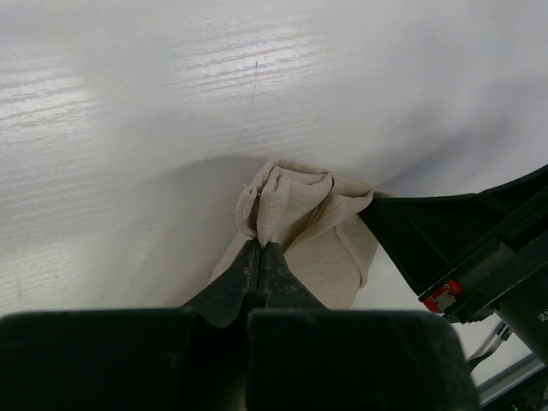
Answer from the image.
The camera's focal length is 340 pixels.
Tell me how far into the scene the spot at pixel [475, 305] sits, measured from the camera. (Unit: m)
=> 0.16
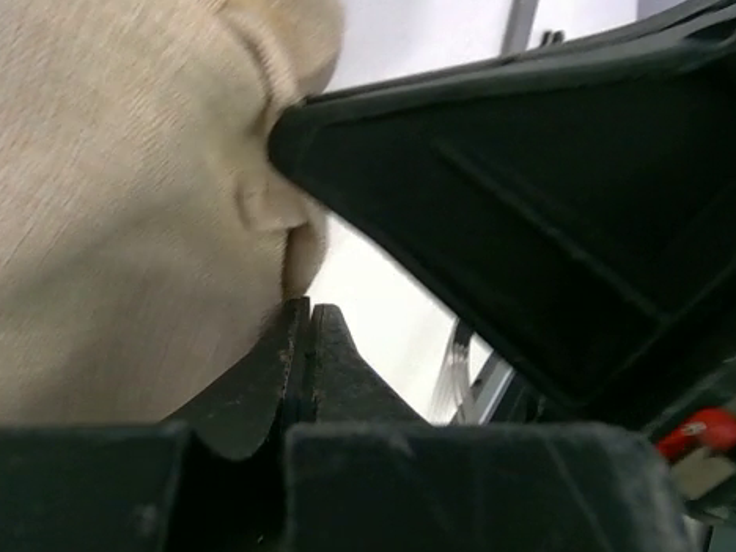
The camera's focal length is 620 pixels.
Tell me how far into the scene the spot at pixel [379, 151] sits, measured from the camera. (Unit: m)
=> 0.11
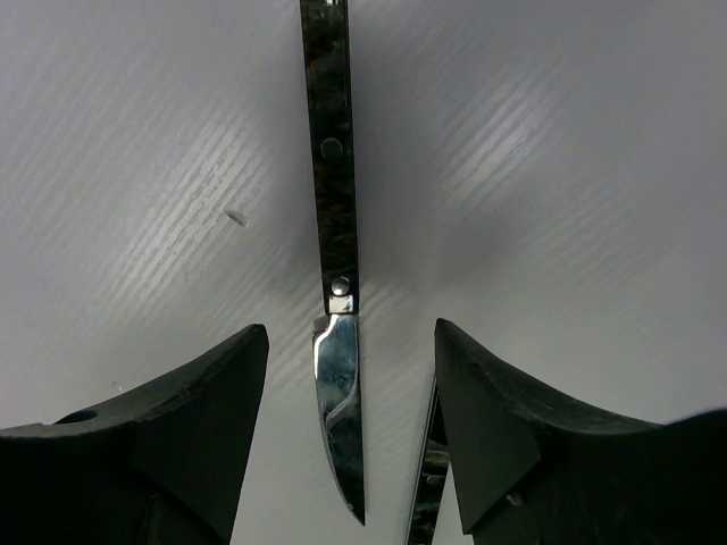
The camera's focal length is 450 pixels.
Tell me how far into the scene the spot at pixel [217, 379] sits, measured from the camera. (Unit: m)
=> 0.10
